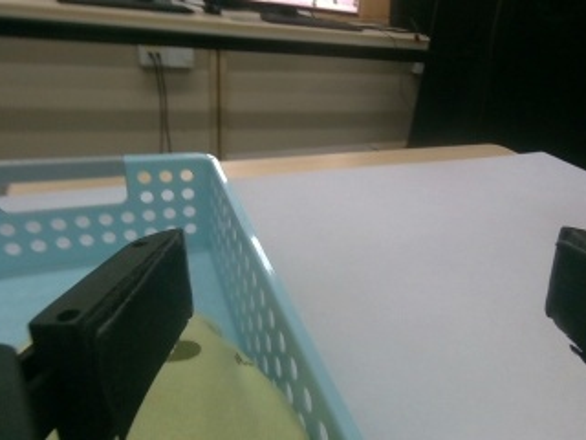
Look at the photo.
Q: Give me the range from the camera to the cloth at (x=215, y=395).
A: Approximately 15.6 centimetres
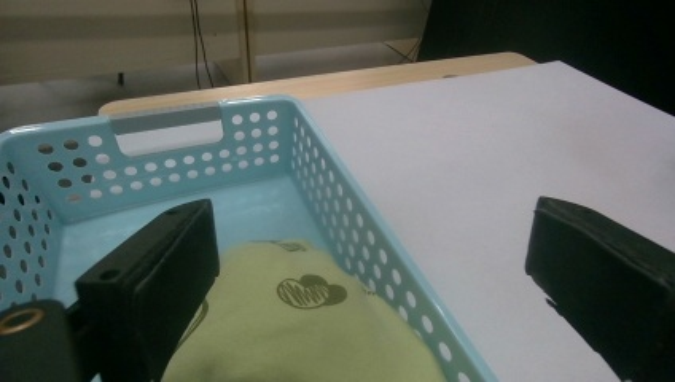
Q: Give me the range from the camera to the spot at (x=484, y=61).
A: Approximately 69.4 centimetres
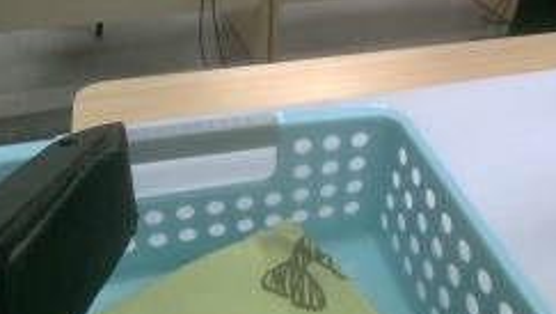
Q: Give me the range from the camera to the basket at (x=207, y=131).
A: Approximately 23.5 centimetres
